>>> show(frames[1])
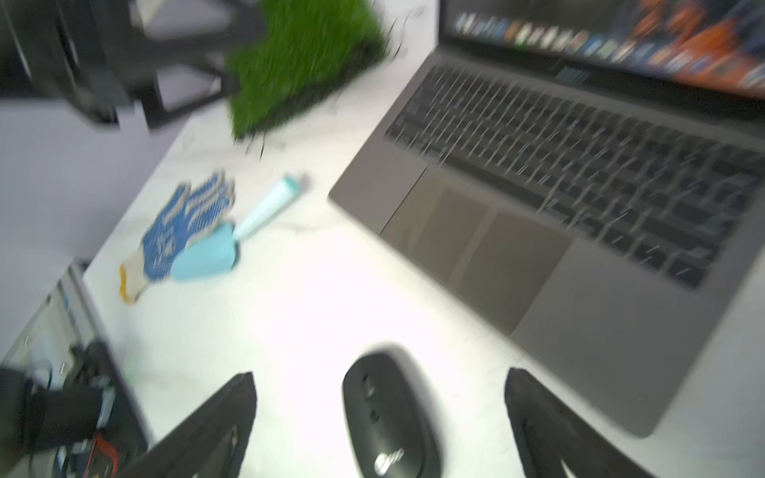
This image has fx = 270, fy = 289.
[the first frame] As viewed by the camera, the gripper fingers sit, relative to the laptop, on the left.
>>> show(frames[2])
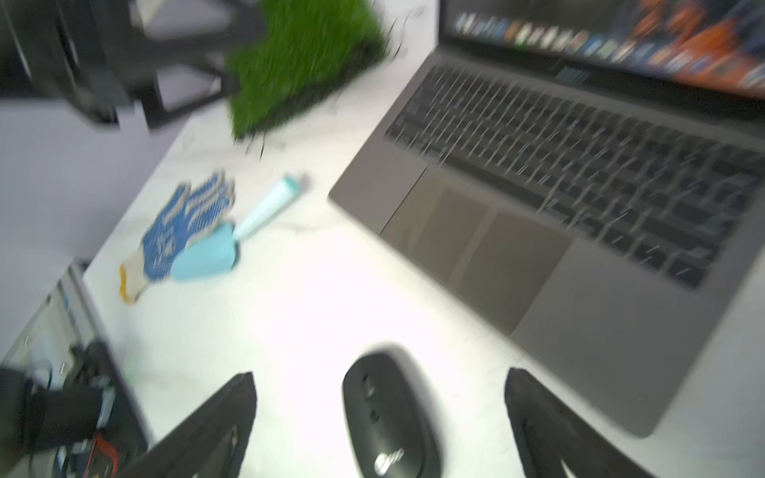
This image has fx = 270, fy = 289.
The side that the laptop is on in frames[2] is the right.
